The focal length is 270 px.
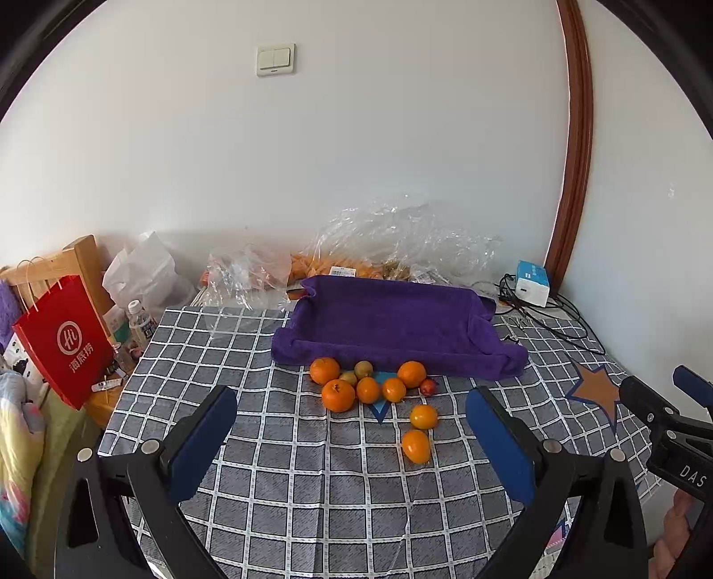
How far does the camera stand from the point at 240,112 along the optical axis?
0.469m

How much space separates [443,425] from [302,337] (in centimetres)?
23.4

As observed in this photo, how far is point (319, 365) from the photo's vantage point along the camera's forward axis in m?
0.362

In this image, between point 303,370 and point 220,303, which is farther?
point 220,303

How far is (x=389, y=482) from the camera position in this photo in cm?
25.2

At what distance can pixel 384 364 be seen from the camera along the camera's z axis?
1.256 ft

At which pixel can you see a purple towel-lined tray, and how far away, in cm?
(392, 319), 49.2 cm

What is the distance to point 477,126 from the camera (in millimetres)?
500

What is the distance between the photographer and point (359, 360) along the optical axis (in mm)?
383

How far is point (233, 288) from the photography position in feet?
1.609

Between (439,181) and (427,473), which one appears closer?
(427,473)

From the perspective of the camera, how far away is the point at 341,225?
1.928 ft

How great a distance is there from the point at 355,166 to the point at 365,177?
3.5 centimetres

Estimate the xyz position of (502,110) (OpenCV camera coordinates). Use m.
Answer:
(0.373, -0.493, 0.467)

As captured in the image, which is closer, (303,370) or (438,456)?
(438,456)

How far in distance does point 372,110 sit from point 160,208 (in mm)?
596

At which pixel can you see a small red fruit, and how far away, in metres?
[428, 386], 0.348 metres

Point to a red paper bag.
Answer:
(67,339)

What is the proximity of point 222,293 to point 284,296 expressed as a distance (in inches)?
5.10

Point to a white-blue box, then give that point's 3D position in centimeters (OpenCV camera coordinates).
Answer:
(533, 283), at (43.1, -6.2, 54.9)

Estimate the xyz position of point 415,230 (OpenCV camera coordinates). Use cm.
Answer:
(14.8, -18.2, 60.7)
